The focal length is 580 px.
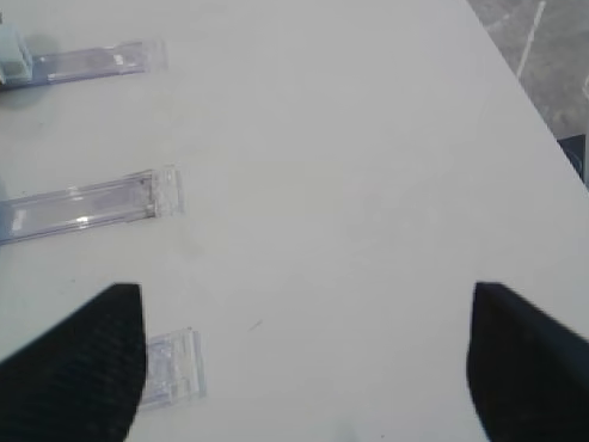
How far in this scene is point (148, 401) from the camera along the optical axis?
1.050ft

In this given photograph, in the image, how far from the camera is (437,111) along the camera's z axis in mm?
442

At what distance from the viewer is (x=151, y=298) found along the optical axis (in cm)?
35.7

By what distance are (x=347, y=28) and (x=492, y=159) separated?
0.595ft

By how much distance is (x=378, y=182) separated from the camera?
1.324 ft

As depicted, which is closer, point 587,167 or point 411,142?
point 411,142

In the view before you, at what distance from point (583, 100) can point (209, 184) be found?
142.3 cm

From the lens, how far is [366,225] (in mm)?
383

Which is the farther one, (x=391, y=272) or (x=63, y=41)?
(x=63, y=41)

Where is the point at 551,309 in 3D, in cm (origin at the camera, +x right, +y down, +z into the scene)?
(15.2, 5.2, 34.5)

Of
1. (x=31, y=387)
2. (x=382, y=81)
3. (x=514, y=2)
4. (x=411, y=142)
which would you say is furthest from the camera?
(x=514, y=2)

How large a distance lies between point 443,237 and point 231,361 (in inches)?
6.11

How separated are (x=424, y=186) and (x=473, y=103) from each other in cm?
9.5

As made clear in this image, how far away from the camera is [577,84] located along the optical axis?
1.57m

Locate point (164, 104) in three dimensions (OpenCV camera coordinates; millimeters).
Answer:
(-101, -91, 454)

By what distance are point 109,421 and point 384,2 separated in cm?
49.3

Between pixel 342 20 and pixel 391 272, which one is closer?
pixel 391 272

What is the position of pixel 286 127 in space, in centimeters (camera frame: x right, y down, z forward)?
(-0.6, -7.1, 43.7)

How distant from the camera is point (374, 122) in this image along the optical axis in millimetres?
437

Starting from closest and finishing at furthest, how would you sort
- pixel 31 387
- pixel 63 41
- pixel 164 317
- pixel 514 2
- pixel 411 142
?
pixel 31 387, pixel 164 317, pixel 411 142, pixel 63 41, pixel 514 2

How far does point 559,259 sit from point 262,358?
19.5 centimetres

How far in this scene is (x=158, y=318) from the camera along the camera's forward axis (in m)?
0.35

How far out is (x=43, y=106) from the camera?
17.93 inches
